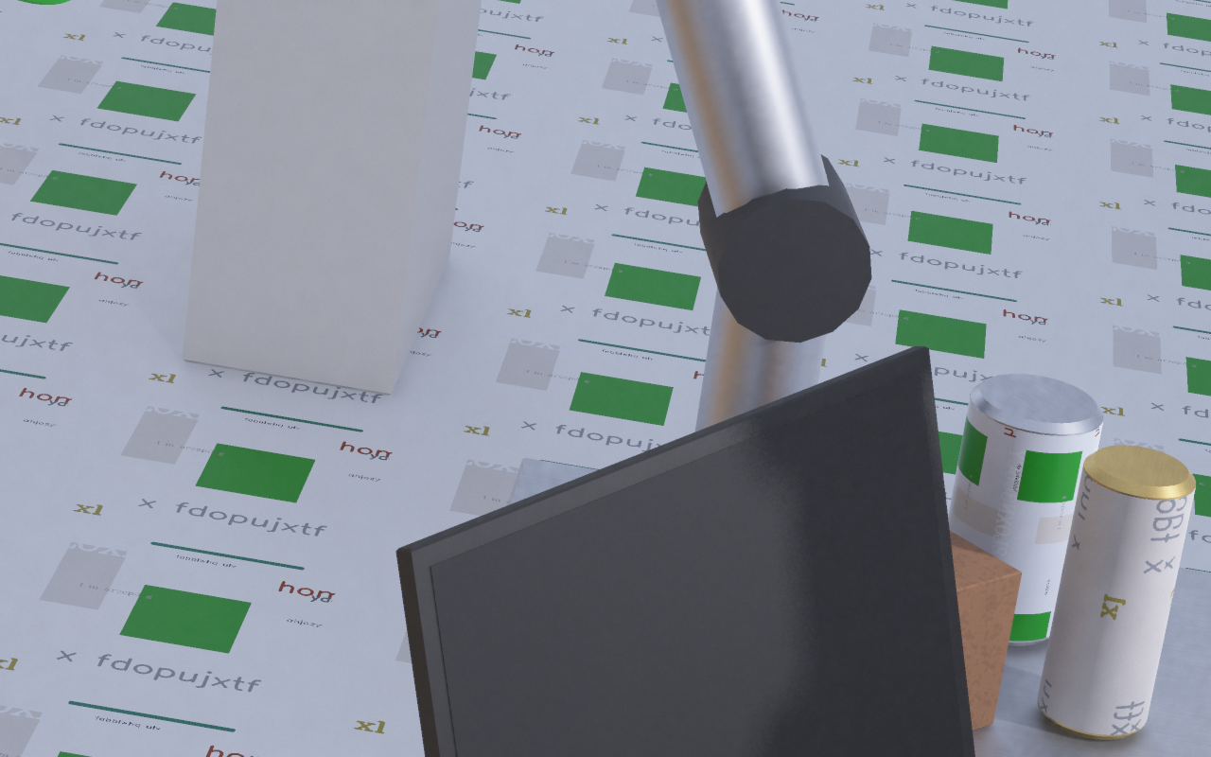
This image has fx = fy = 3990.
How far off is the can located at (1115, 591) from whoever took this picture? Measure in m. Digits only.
1.86
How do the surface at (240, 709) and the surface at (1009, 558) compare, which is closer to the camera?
surface at (1009, 558)
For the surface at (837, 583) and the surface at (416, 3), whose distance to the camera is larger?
surface at (416, 3)
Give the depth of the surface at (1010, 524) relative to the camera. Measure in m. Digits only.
1.95
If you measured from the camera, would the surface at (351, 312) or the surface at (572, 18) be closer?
surface at (351, 312)
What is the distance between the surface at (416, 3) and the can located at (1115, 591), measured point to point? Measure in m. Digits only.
2.33
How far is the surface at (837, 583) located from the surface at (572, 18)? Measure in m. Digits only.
3.87
